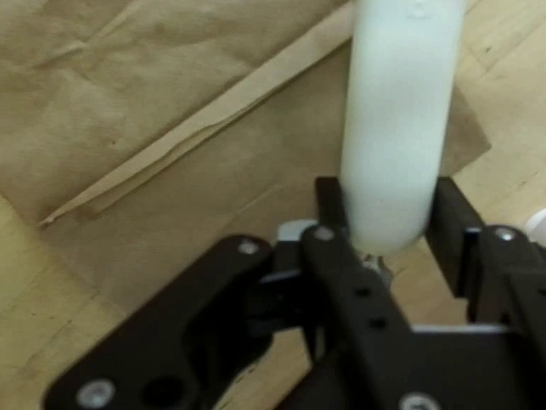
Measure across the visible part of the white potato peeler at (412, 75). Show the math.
Actual span ≈ 2.9 cm
Endpoints: (349, 66), (452, 82)
Apparent span = √((452 − 349)² + (82 − 66)²) = 104 px
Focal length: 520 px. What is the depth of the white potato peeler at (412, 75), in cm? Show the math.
Depth = focal length × actual span ÷ apparent span = 520 × 2.9 ÷ 104 = 14.5 cm
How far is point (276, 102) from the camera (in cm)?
19.7
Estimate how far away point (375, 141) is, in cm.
15.1
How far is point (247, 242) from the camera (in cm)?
12.0
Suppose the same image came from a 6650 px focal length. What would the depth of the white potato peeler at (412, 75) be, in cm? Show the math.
Depth = focal length × actual span ÷ apparent span = 6650 × 2.9 ÷ 104 = 185.4 cm
